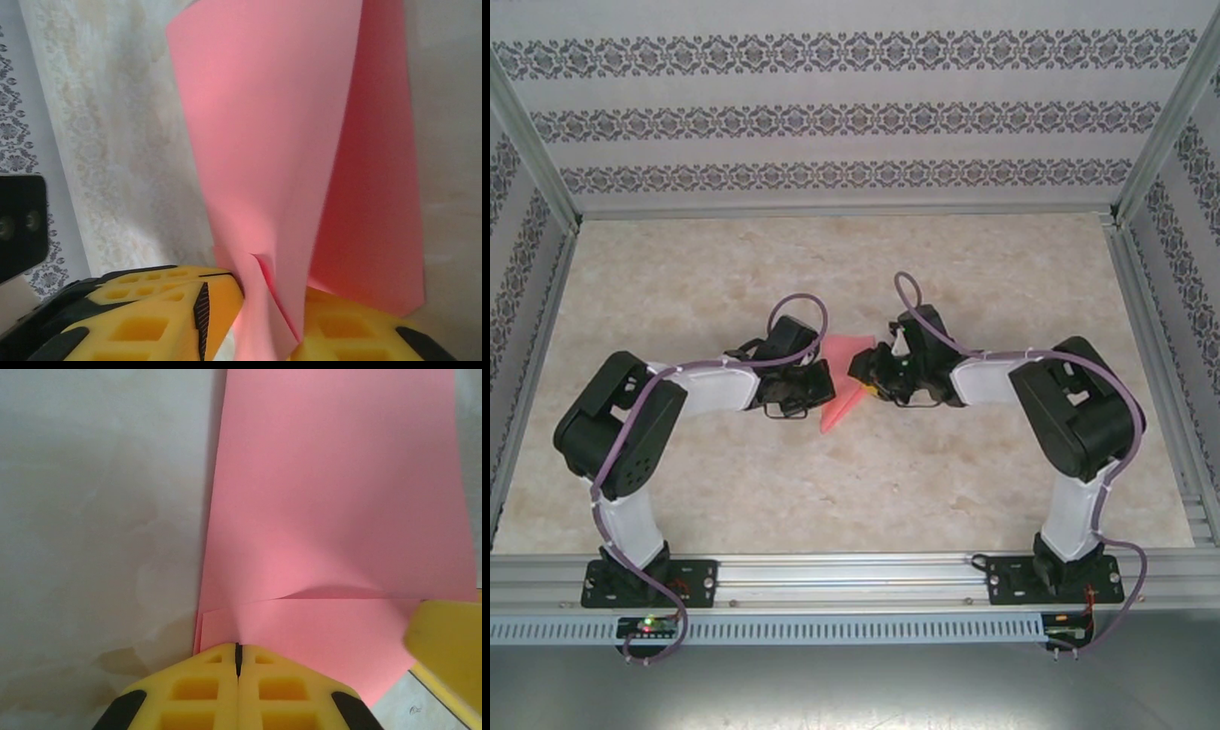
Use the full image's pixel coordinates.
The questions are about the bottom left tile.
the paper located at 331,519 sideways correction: right: 3.2 centimetres
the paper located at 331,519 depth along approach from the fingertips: 2.8 centimetres
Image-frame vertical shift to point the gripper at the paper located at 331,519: up
